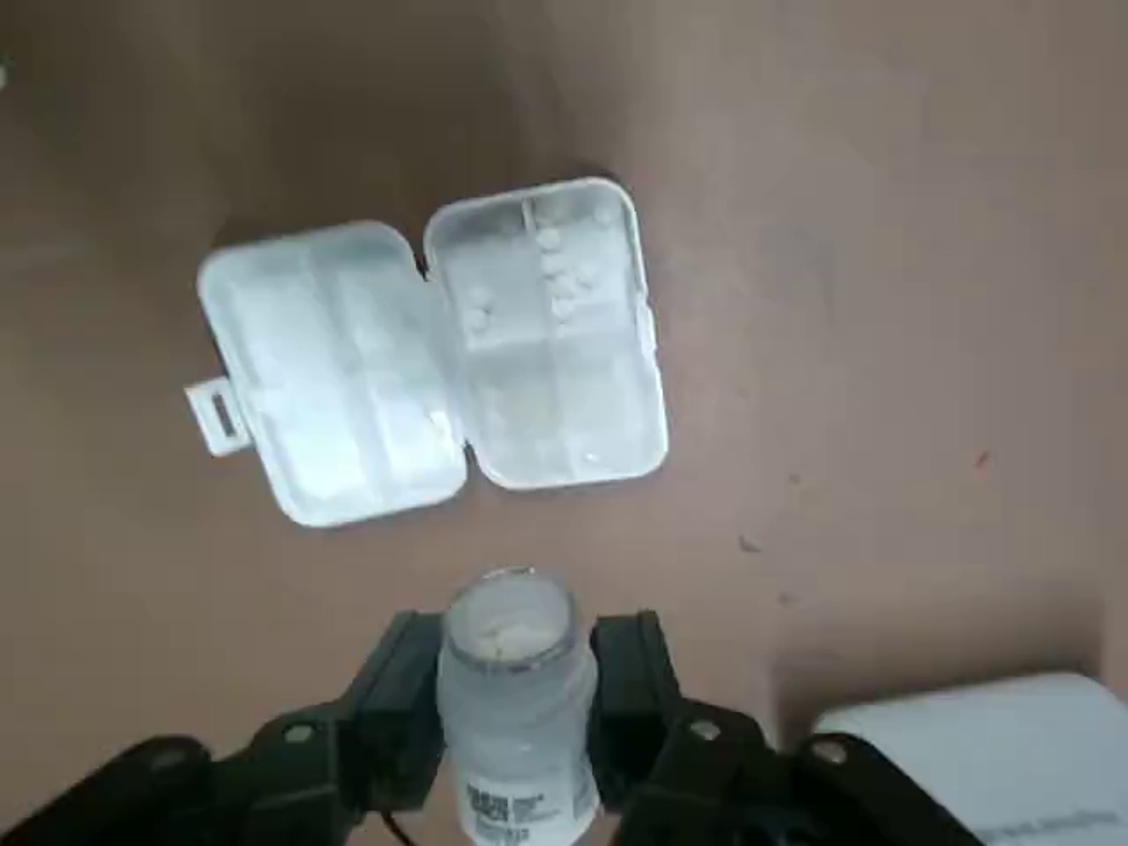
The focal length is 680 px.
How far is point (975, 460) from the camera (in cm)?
28.3
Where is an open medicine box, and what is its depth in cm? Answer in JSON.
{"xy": [333, 379], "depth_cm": 25.7}
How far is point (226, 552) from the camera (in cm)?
30.4
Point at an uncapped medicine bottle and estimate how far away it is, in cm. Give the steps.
Pixel: (510, 723)
Edge pixels: (437, 706), (591, 706)
Size in the image = 591 - 437 = 154 px
Real size: about 2.6 cm
Distance = focal length * real size / size in the image = 680 * 2.6 / 154 = 11.5 cm
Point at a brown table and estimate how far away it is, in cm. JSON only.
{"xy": [882, 210], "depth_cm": 24.6}
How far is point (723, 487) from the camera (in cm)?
28.9
